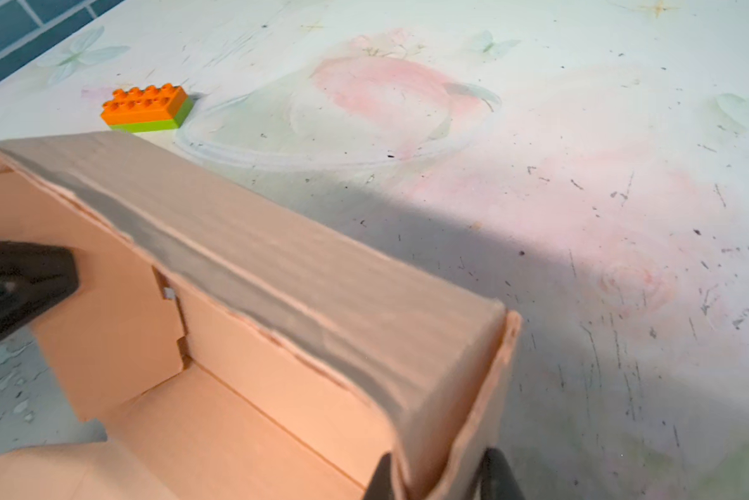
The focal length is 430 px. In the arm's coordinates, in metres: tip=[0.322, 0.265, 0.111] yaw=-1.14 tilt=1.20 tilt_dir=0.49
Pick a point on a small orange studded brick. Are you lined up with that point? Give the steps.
Small orange studded brick: pixel (135, 105)
Going straight down, the gripper lands at: (431, 473)
Gap right in the image ~ -0.267 m
Gap up in the image ~ 0.295 m
Image right, in the arm's axes = (cos(yaw), sin(yaw)) = (cos(-1.14), sin(-1.14)) = (0.418, -0.909)
Image up, in the arm's axes = (-sin(yaw), cos(yaw)) = (0.909, 0.418)
Move = gap right * image right + gap up * image up = -0.267 * (0.418, -0.909) + 0.295 * (0.909, 0.418) = (0.157, 0.366) m
Target = tip + move = (0.322, 0.265) + (0.157, 0.366) = (0.479, 0.631) m
Length of the move = sqrt(0.157**2 + 0.366**2) = 0.398 m
Lined up (within 0.02 m)? 0.398 >= 0.02, so no
